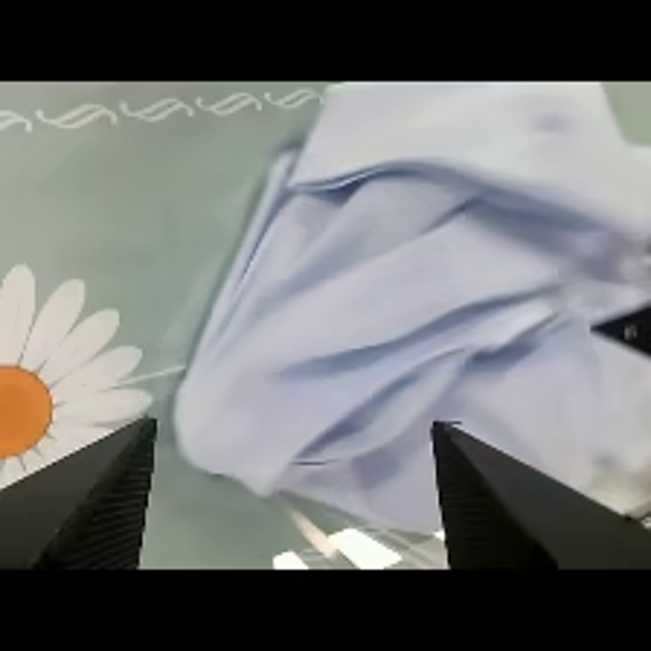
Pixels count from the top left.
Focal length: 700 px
Taking 20 cm as the threshold, is the spot at 21,167 beyond it from the camera? Write 1 for yes and 0 for no.
1
what's the real distance the spot at 59,190 to the spot at 399,161
I need it in cm. Digits only.
17.4
What distance is there between the spot at 294,172 and the spot at 21,167 (cm)? Digits only.
12.7
Depth reading at the spot at 399,161 (cm)? Digits only.
36.9
